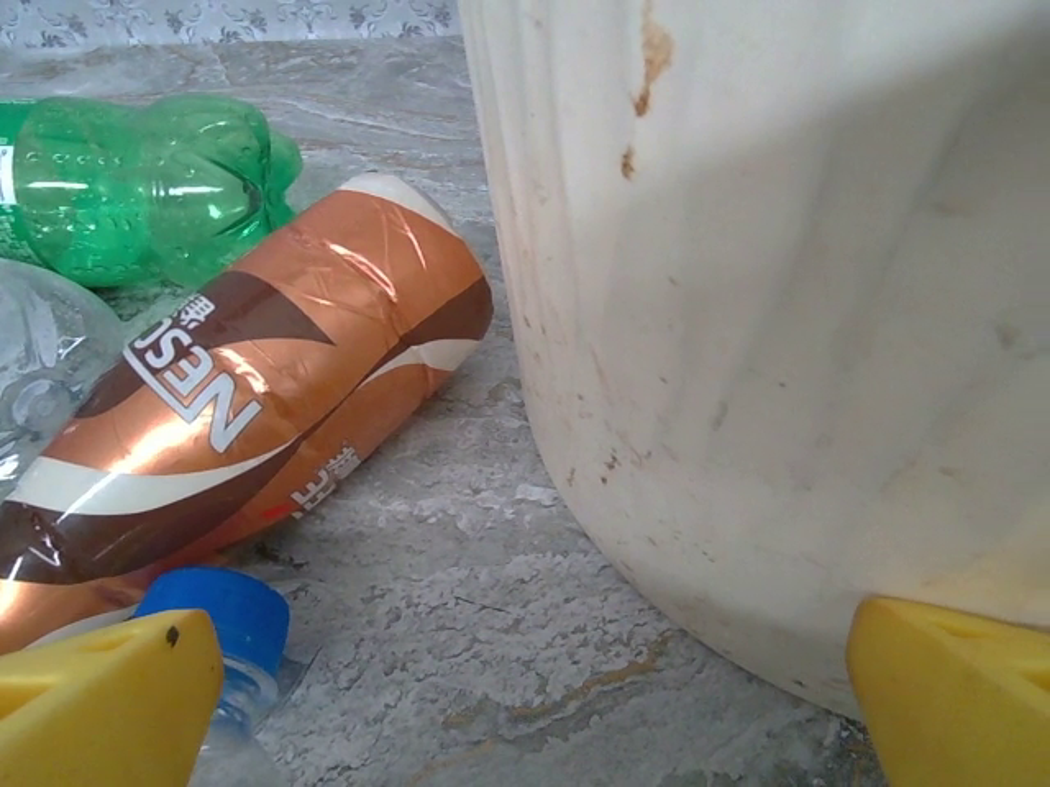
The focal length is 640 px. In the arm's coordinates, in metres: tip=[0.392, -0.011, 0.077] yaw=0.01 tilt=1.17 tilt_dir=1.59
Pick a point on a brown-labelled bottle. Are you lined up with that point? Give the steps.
Brown-labelled bottle: pixel (246, 410)
Going straight down, the gripper lands at: (541, 739)
Gap right in the picture ≈ -0.058 m
Gap up in the picture ≈ 0.051 m
Picture right, in the arm's axes = (cos(yaw), sin(yaw)) = (cos(0.01), sin(0.01)) = (1.000, 0.010)
Picture up, in the arm's axes = (-sin(yaw), cos(yaw)) = (-0.010, 1.000)
Move = gap right × picture right + gap up × picture up = -0.058 × (1.000, 0.010) + 0.051 × (-0.010, 1.000) = (-0.059, 0.050) m
New position = tip + move = (0.392, -0.011) + (-0.059, 0.050) = (0.333, 0.039) m
Length of the move = √((-0.059)² + 0.050²) = 0.077 m
Lined up (within 0.02 m)? 0.077 ≥ 0.02, so no
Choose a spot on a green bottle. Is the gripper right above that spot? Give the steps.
Green bottle: pixel (148, 189)
Going straight down, the gripper lands at: (541, 739)
Gap right in the picture ≈ -0.115 m
Gap up in the picture ≈ 0.139 m
Picture right, in the arm's axes = (cos(yaw), sin(yaw)) = (cos(0.01), sin(0.01)) = (1.000, 0.010)
Picture up, in the arm's axes = (-sin(yaw), cos(yaw)) = (-0.010, 1.000)
Move = gap right × picture right + gap up × picture up = -0.115 × (1.000, 0.010) + 0.139 × (-0.010, 1.000) = (-0.116, 0.138) m
New position = tip + move = (0.392, -0.011) + (-0.116, 0.138) = (0.276, 0.127) m
Length of the move = √((-0.116)² + 0.138²) = 0.180 m
Lined up (within 0.02 m)? 0.180 ≥ 0.02, so no
